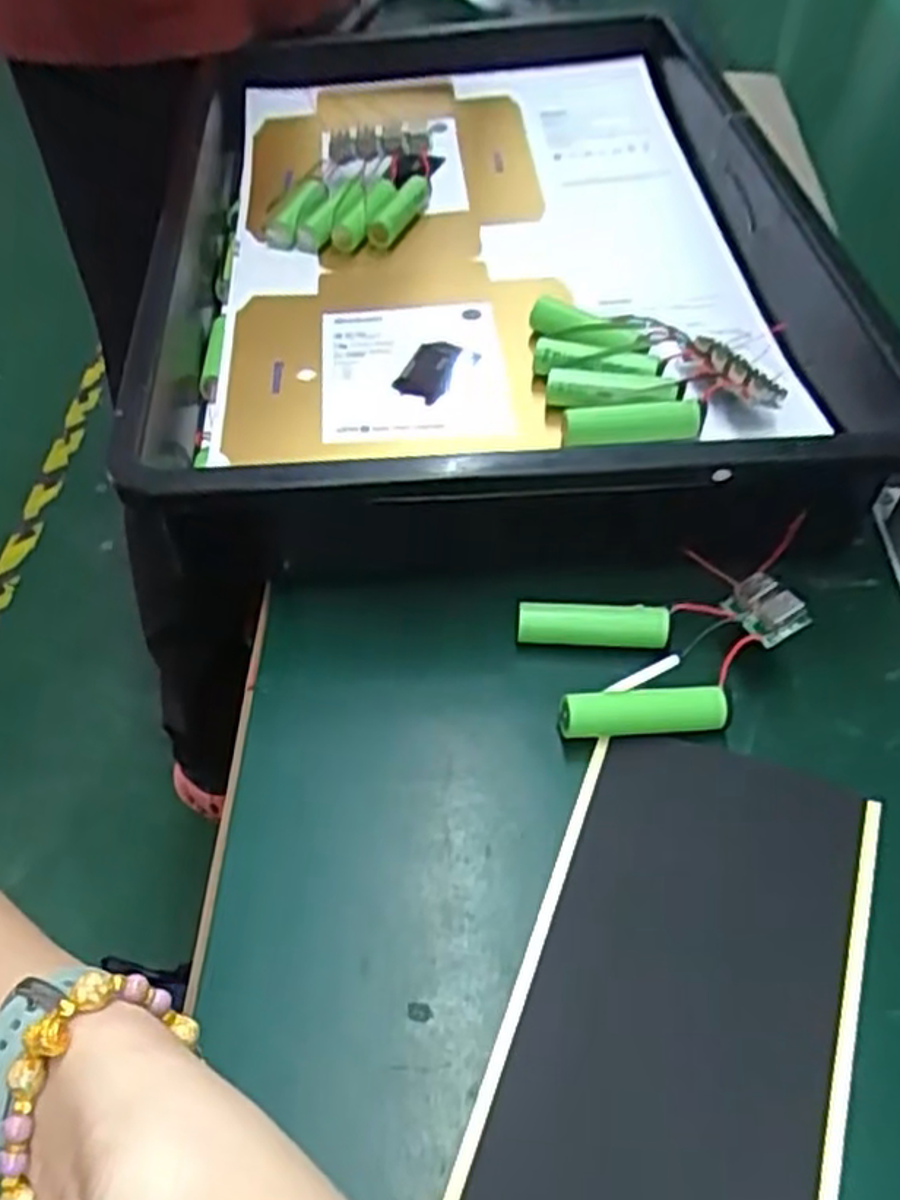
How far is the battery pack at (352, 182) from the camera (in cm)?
63.1
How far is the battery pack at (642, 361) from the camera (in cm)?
47.5
